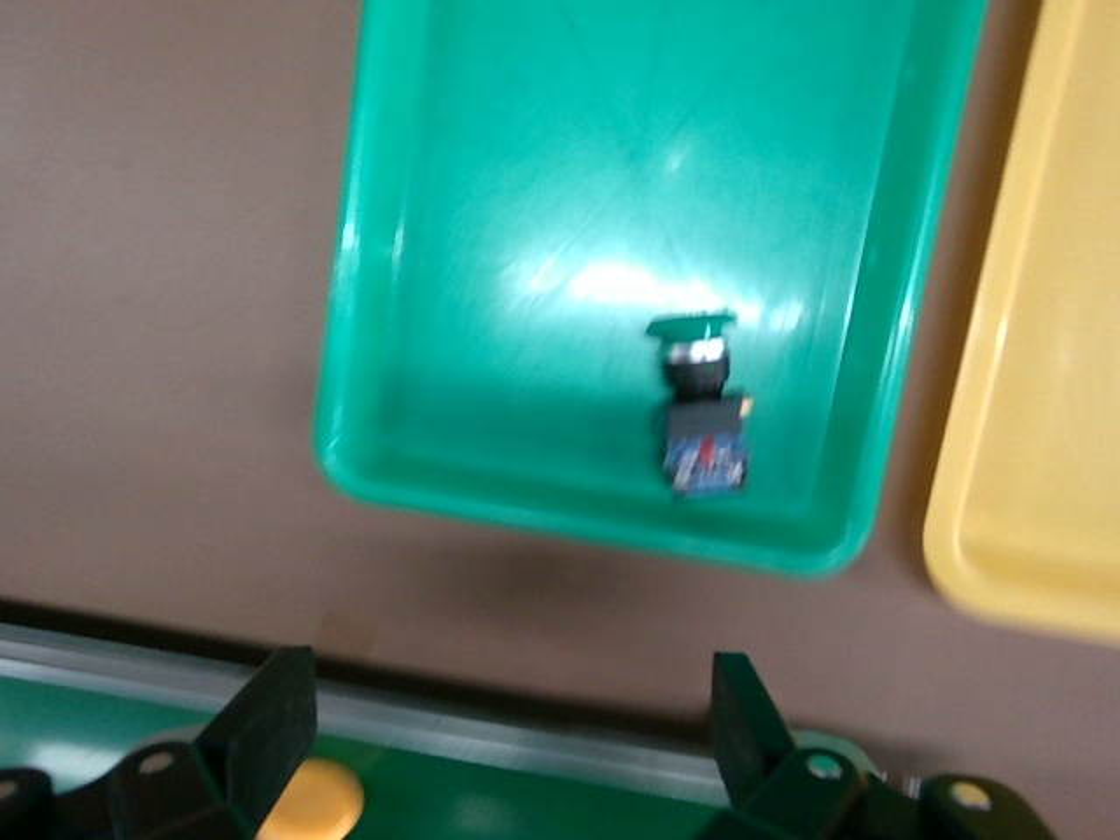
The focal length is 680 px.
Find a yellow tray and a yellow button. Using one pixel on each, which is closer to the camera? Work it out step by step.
Yellow tray: at (1024, 506), depth ≈ 30.8 cm
Yellow button: at (321, 804), depth ≈ 26.1 cm
Comparison: 26.1 < 30.8
Closer: yellow button
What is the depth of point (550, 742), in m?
0.285
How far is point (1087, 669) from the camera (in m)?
0.316
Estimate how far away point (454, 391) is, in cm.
32.3
